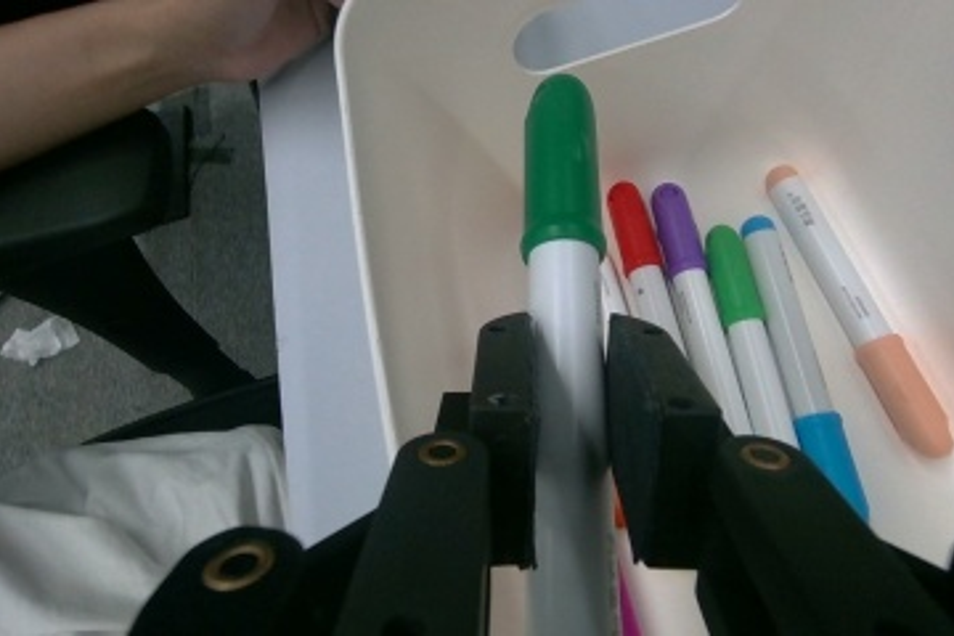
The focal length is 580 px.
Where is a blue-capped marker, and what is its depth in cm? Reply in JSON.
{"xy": [817, 422], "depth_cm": 21.2}
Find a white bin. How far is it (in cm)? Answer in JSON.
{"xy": [902, 96], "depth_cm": 20.5}
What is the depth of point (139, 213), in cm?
30.0
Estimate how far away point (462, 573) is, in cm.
5.2
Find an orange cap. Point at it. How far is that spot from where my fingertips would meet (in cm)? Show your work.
Where the fingertips would meet: pixel (556, 351), depth: about 11.2 cm
Orange cap: pixel (915, 412), depth: about 21.1 cm
Forward = object depth - fingertip depth = 21.1 - 11.2 = 9.9 cm
Right of the fingertips: about 14.0 cm
Down from the fingertips: about 2.8 cm
Distance = sqrt(forward^2 + right^2 + down^2) = sqrt(9.9^2 + 14.0^2 + 2.8^2) = 17.4 cm
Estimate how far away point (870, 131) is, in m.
0.23
